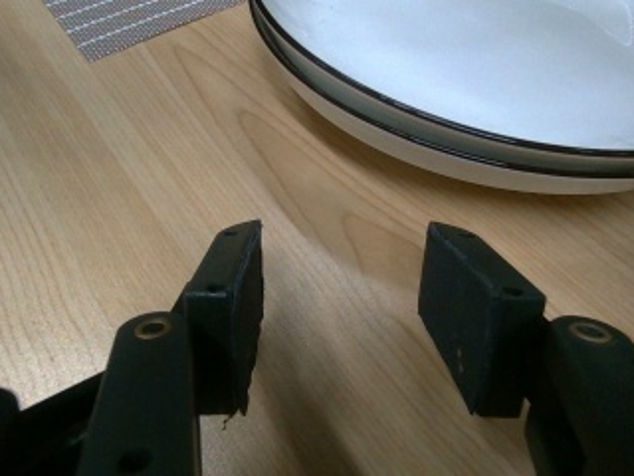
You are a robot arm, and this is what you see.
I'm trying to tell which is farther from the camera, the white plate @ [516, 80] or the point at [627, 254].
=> The white plate @ [516, 80] is farther.
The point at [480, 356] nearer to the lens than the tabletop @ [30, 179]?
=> Yes
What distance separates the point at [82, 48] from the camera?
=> The point at [82, 48] sits about 176 millimetres away.
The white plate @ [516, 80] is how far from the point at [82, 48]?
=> That's roughly 173 millimetres.
